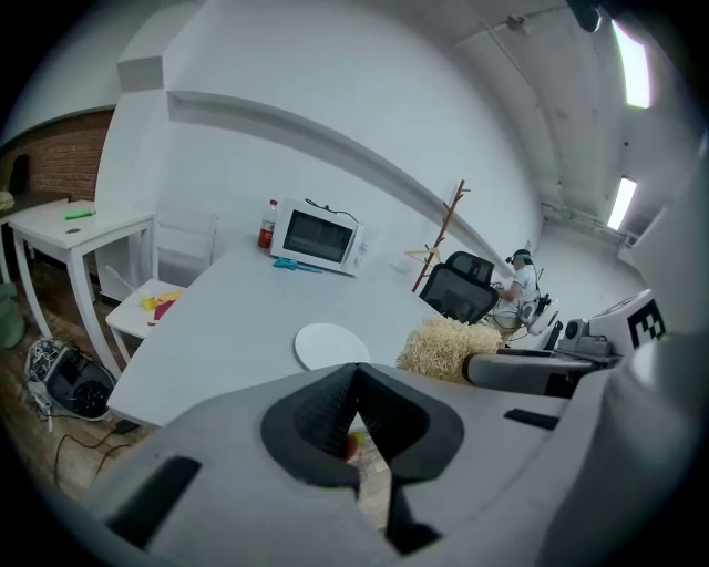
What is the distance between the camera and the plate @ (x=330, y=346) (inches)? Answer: 12.8
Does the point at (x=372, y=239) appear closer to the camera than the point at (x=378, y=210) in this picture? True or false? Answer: True
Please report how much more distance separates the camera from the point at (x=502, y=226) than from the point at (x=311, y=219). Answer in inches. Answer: 44.4
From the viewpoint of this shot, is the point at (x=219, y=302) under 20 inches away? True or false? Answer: True
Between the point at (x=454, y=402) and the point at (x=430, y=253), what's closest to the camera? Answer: point at (x=454, y=402)
